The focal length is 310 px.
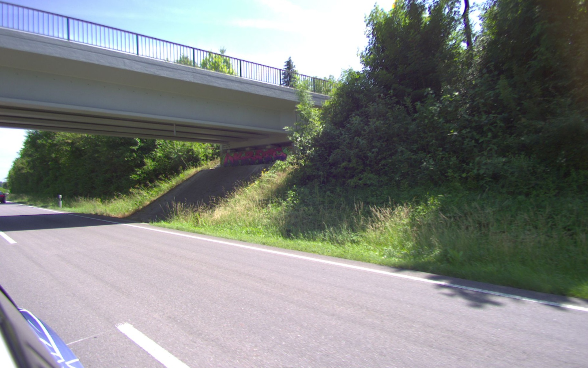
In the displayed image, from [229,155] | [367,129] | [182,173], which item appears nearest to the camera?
[367,129]

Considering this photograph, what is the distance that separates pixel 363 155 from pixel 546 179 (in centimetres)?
555

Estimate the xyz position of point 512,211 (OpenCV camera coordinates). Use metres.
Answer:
(5.81, 0.72, 7.96)

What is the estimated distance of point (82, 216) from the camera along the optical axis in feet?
59.8

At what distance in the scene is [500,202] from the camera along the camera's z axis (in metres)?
8.38

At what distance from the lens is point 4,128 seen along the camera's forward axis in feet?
55.4

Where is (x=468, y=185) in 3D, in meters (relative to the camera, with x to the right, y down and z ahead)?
(5.60, 0.07, 9.54)

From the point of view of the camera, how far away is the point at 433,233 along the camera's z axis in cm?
736

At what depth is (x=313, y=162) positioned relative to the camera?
13.5 m

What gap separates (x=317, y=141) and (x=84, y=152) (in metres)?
29.7

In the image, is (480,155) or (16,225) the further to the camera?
(16,225)

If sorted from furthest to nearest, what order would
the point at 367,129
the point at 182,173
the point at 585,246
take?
1. the point at 182,173
2. the point at 367,129
3. the point at 585,246

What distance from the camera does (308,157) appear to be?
1356 centimetres

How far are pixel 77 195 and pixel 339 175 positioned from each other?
3594 centimetres

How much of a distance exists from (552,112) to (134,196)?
23.5 m

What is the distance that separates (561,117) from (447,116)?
3.06 m

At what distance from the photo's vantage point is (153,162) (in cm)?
2799

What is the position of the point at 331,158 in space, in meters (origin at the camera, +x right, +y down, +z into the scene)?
(1.74, -1.00, 12.76)

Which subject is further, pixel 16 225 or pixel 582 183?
pixel 16 225

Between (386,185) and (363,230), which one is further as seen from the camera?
(386,185)

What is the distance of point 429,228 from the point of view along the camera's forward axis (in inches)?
331

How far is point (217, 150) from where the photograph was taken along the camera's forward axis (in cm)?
2878

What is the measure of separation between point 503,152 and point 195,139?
17446 millimetres
